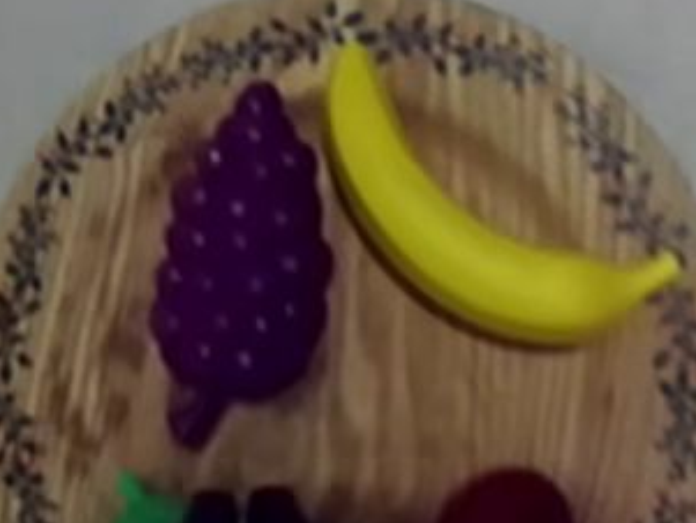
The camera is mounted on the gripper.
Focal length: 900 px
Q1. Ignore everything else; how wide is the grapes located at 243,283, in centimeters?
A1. 6.5 cm.

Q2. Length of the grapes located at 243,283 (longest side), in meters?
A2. 0.132 m.

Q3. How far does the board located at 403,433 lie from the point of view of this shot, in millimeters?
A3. 350 mm.

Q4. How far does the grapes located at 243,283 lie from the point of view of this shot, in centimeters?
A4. 33.6 cm.

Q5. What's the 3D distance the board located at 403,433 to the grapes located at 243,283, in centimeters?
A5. 8.8 cm.

